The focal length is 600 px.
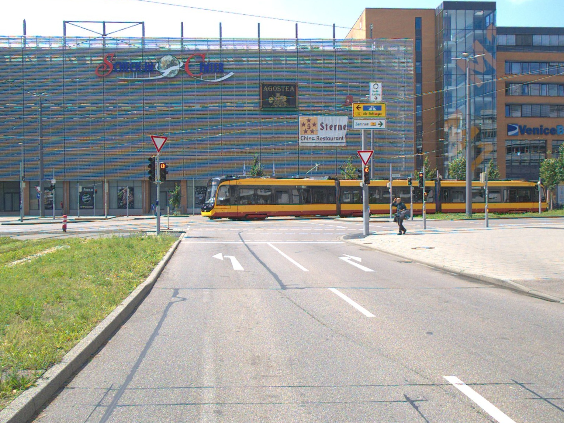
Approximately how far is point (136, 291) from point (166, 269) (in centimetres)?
448

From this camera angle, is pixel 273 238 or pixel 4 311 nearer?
pixel 4 311

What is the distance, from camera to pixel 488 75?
24.8m

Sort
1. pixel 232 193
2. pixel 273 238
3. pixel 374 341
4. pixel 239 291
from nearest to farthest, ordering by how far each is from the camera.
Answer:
1. pixel 374 341
2. pixel 239 291
3. pixel 273 238
4. pixel 232 193

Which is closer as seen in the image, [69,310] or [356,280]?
[69,310]

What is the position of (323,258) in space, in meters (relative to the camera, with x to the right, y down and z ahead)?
(1.22, 1.31, 17.53)

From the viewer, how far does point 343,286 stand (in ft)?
37.8

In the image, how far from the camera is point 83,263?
1422 cm

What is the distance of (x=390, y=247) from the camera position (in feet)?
67.8

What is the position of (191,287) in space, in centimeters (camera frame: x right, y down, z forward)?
(-169, 136, 1113)

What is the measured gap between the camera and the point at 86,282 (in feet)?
35.0

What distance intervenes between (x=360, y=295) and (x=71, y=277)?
18.4ft

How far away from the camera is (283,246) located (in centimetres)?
2166

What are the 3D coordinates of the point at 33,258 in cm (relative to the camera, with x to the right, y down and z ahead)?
(-661, 118, 1577)

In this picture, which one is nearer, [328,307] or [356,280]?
[328,307]

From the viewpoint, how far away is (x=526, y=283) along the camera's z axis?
38.4 ft

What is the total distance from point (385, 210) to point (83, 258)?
43570mm

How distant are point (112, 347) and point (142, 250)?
10805 mm

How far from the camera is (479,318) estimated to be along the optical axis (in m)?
8.34

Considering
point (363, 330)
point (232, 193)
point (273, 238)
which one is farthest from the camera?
point (232, 193)

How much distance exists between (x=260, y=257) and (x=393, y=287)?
6815 millimetres

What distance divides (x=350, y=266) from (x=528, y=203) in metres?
51.3

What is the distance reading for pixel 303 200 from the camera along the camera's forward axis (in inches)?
2055
